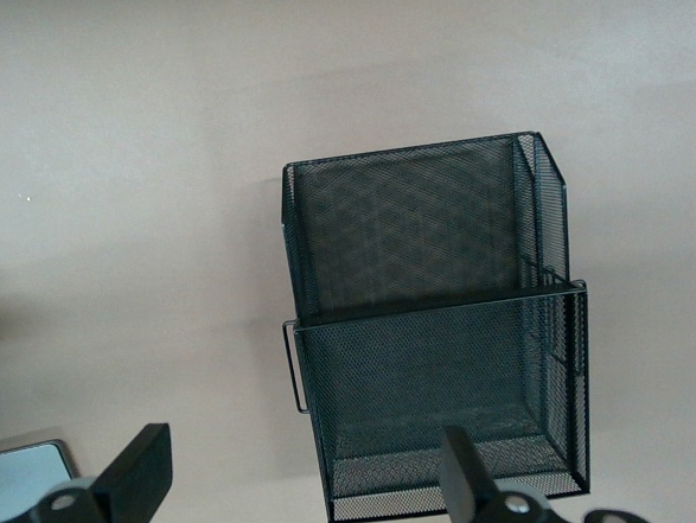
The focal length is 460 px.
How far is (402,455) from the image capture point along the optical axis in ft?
1.64

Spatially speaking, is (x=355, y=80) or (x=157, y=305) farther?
(x=157, y=305)

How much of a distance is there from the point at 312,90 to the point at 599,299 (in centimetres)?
40.7

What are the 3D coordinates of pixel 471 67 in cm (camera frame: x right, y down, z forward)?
(13.0, -20.5, 48.7)

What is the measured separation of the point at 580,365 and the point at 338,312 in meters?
0.26

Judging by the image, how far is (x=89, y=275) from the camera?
525 mm

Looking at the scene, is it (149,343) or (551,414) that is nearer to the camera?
(551,414)

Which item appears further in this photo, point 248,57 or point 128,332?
point 128,332

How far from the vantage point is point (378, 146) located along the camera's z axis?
50.2 cm

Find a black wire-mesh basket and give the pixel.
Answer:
[433, 329]

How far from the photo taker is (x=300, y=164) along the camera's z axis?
499 mm

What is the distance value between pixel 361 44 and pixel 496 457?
0.46 meters

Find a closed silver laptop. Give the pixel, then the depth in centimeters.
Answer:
[12, 478], 56.9 centimeters

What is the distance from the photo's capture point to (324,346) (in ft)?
1.77

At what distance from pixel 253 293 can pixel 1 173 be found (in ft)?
1.01

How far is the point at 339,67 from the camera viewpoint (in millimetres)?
485

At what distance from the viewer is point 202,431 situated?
1.863 feet

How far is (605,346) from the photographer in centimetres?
55.4

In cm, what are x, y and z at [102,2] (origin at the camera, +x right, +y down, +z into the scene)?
(-25.2, -26.5, 46.8)
